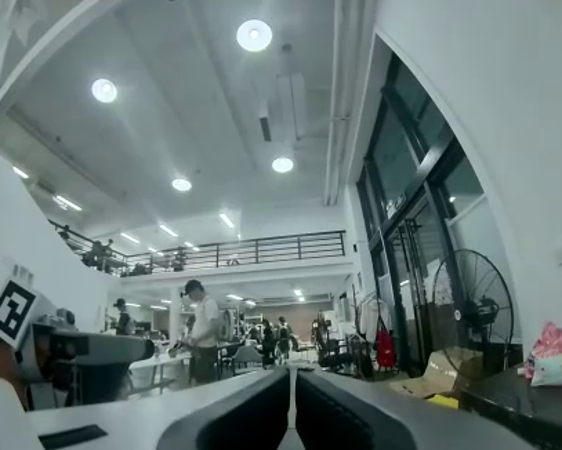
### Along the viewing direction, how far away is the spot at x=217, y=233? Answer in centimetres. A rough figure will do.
736 centimetres

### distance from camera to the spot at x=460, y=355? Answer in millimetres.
1137 millimetres

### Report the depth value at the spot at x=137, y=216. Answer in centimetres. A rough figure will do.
771 centimetres

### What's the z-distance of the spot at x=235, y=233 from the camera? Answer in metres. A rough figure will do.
7.24 metres

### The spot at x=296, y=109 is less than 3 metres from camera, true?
no

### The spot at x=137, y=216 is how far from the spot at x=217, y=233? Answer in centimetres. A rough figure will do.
358 centimetres

